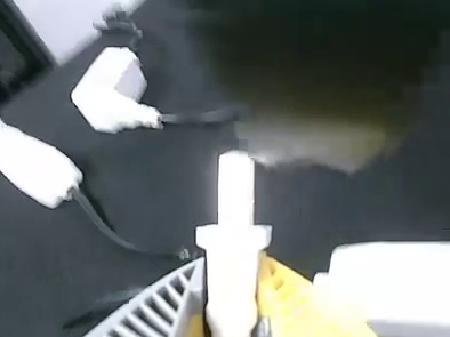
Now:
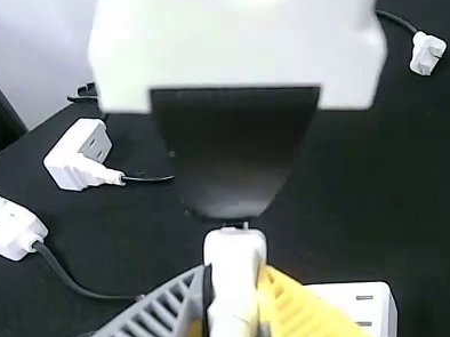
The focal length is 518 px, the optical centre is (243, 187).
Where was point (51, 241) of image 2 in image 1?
[87, 188]
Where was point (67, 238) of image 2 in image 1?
[104, 183]
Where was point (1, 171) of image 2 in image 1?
[31, 109]
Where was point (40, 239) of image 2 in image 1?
[75, 185]
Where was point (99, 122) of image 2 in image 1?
[133, 56]
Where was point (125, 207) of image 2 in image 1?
[164, 148]
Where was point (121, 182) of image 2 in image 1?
[159, 125]
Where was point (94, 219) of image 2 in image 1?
[131, 164]
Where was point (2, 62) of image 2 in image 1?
out of view
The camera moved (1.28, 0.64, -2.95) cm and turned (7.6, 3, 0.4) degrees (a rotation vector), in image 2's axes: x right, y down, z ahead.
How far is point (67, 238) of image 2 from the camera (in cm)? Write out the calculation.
In image 1: (104, 183)
Lens distortion: small
Corrected for the turn = (104, 183) rotated by (-7.6, -3, -0.4) degrees = (73, 254)
Parallax in y = 254 - 238 = 16 px
Pixels from centre = 254 - 187 = 67 px
Depth = (focal length * move down - pixels from centre * move ahead) / parallax = (518 * 0.64 - 67 * (-2.95)) / 16 = (331.52 - (-197.65)) / 16 = 529.17 / 16 = 33.1 cm
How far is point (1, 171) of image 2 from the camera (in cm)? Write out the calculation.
In image 1: (31, 109)
Lens distortion: small
Corrected for the turn = (31, 109) rotated by (-7.6, -3, -0.4) degrees = (1, 179)
Parallax in y = 179 - 171 = 8 px, too small to triangulate
Depth by eye ~ 41.0 cm
